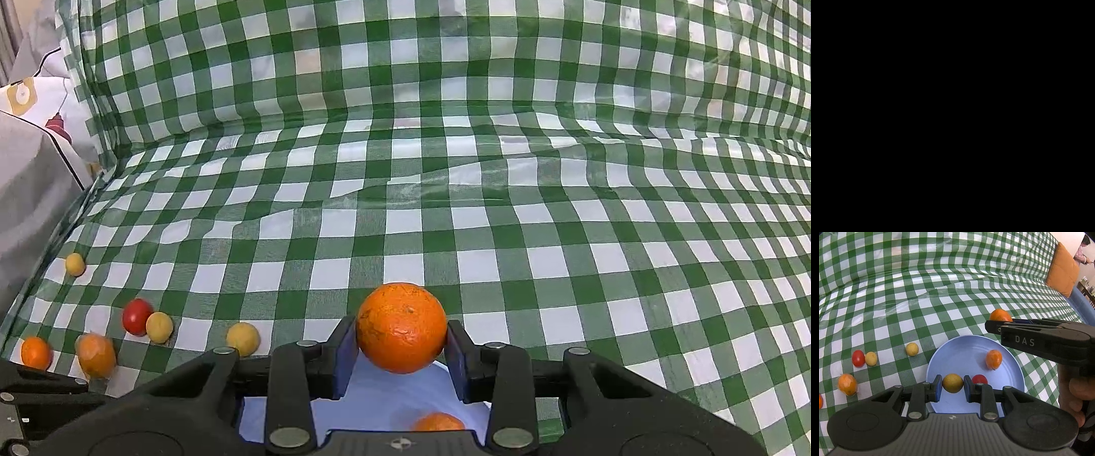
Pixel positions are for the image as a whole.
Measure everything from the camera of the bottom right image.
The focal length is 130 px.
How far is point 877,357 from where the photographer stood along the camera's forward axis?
22.0 centimetres

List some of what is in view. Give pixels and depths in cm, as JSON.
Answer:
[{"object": "blue plate", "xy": [965, 344], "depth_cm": 27.1}, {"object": "yellow fruit", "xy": [952, 383], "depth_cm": 13.4}]

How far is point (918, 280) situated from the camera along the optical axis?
36.1 centimetres

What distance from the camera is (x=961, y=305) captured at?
34.7 cm

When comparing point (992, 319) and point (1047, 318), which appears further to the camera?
point (1047, 318)

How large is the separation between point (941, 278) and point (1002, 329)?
1.183 ft

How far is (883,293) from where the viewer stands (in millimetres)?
313

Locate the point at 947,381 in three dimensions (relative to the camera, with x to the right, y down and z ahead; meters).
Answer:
(-0.007, 0.037, 0.136)

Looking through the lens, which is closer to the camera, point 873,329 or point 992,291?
point 873,329

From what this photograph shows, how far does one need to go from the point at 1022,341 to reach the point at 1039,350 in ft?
0.060

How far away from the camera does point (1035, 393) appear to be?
0.841 feet

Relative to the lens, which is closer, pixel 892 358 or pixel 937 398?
pixel 937 398

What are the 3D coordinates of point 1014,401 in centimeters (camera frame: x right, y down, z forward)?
(3.9, 3.5, 7.0)

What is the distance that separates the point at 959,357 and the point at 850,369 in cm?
23.3

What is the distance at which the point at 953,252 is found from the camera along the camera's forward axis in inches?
15.66

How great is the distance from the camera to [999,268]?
0.529m

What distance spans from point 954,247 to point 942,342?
38.3cm

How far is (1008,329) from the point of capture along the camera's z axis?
0.359 ft
